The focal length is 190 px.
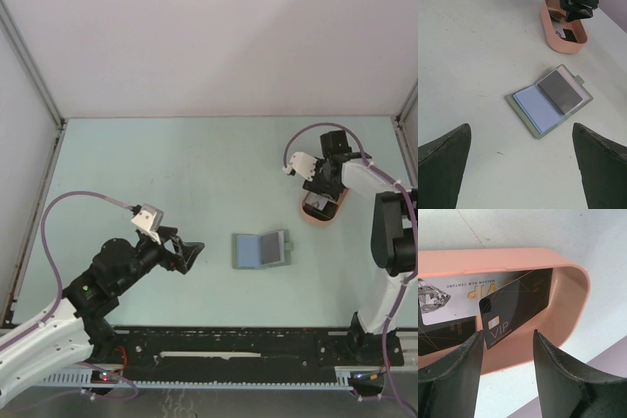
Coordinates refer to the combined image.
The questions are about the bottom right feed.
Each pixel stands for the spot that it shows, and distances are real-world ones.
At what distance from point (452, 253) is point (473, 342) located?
0.060 meters

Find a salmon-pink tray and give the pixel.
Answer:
(454, 256)

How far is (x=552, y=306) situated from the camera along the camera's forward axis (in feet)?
0.640

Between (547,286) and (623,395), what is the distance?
0.480 ft

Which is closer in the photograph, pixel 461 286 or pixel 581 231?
pixel 461 286

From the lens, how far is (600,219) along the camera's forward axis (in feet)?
0.586

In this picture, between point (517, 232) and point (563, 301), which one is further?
point (563, 301)

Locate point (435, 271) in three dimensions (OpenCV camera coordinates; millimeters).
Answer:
(-45, -21, 93)

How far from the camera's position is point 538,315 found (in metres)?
0.198

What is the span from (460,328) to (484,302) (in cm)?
4.0

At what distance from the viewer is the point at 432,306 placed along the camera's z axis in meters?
0.139

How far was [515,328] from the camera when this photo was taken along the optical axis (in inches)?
7.16

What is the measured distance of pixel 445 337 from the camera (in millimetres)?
163

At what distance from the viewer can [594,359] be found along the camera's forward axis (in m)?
0.426

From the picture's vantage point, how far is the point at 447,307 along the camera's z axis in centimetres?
14.6

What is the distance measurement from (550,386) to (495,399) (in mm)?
234

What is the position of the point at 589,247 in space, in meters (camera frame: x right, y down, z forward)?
(0.067, -0.067, 0.193)

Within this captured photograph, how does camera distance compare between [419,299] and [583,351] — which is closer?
[419,299]
